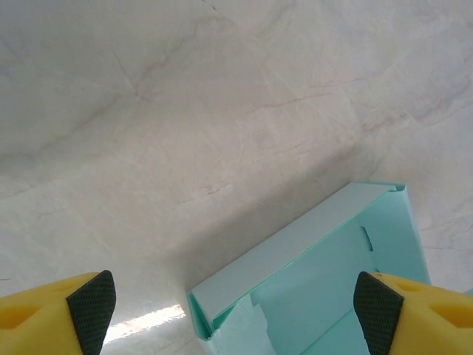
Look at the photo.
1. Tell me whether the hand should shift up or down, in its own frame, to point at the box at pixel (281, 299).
Down
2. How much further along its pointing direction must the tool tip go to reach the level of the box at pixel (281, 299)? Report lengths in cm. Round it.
8 cm
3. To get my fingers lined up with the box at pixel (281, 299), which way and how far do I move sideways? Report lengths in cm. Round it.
Right 4 cm
